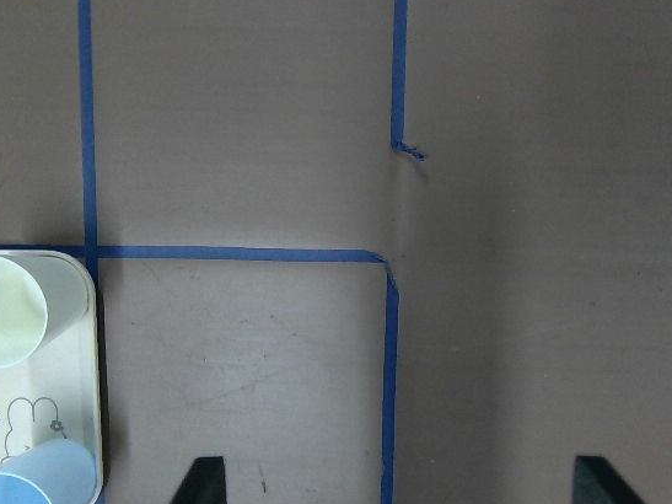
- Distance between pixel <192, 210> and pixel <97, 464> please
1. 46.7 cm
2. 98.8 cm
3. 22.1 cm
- 3
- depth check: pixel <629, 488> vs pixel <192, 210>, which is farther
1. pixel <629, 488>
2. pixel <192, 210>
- 2
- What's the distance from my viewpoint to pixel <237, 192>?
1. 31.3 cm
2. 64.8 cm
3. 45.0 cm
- 3
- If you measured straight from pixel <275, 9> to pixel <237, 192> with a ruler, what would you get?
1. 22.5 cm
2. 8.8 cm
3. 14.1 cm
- 3
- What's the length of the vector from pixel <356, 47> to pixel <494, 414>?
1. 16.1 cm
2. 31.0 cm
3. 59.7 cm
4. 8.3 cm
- 2
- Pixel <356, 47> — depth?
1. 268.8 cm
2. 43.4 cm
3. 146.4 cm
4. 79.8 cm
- 2
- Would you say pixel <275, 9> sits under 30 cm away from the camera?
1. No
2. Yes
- 1
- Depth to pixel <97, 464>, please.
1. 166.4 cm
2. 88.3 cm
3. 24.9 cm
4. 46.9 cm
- 4
